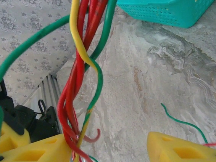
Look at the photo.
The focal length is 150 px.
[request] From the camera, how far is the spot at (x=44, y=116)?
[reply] About 48 centimeters.
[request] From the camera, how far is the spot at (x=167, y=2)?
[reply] About 23 centimeters.
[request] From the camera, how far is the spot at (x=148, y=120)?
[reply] About 27 centimeters.
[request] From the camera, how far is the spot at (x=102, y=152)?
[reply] About 29 centimeters.
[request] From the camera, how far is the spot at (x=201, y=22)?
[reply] About 30 centimeters.
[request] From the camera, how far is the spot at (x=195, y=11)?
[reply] About 28 centimeters.
